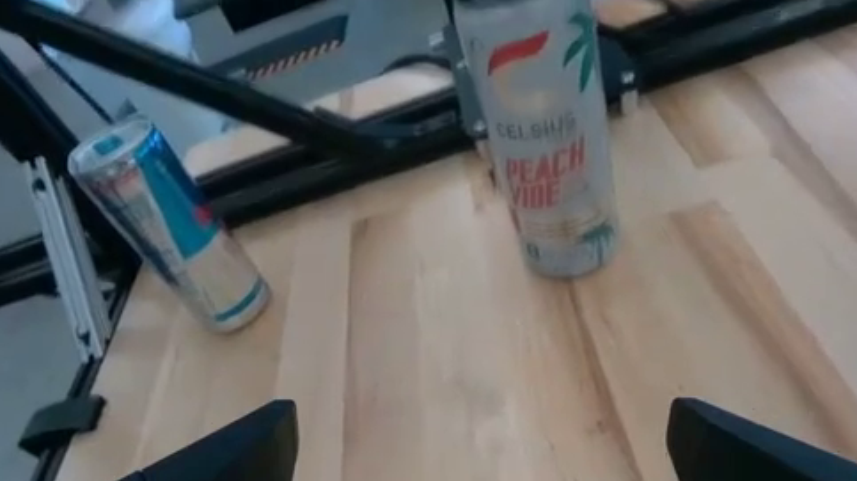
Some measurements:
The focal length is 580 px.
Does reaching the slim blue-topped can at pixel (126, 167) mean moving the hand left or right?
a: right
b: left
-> b
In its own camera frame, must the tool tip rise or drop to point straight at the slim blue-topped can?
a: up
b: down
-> a
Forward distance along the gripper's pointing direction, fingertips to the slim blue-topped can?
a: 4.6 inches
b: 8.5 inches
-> b
